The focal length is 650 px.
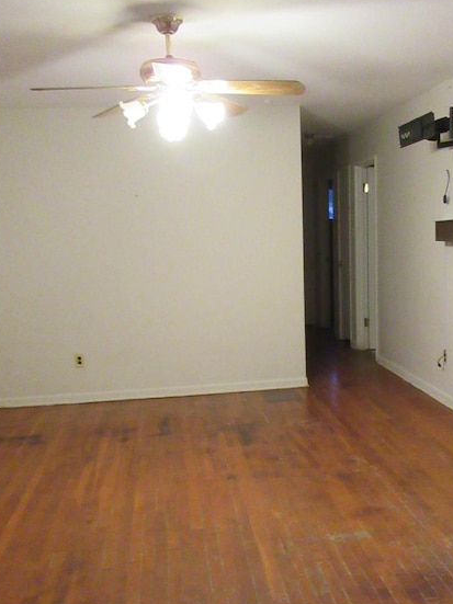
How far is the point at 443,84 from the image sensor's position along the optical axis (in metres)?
4.77

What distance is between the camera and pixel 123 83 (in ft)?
15.1

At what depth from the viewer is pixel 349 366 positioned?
6492 mm

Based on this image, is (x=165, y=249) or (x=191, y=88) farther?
(x=165, y=249)

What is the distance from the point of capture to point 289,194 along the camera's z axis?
561 centimetres

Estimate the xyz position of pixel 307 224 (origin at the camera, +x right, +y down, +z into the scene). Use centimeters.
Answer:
(113, -107, 913)

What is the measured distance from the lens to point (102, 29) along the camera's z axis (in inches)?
132

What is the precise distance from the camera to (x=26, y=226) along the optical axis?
5.47 m

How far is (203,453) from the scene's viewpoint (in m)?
4.15

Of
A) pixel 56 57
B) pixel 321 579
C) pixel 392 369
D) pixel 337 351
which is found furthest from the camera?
pixel 337 351

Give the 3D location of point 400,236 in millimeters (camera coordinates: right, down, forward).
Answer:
(1572, -590, 5850)

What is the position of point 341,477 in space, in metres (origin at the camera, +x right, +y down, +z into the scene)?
(0.66, 1.00, 3.61)

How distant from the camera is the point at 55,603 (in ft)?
8.18

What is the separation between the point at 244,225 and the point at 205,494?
273 cm

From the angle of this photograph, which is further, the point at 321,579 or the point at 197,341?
the point at 197,341

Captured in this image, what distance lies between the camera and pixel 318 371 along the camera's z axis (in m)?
6.35

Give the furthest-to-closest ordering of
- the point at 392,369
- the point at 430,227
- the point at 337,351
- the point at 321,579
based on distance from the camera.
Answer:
the point at 337,351
the point at 392,369
the point at 430,227
the point at 321,579

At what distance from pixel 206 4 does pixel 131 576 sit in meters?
2.49

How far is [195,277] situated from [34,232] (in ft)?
4.41

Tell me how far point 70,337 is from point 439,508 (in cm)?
347

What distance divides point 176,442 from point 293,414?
3.25 ft

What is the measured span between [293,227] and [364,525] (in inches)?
124

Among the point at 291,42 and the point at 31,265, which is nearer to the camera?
the point at 291,42
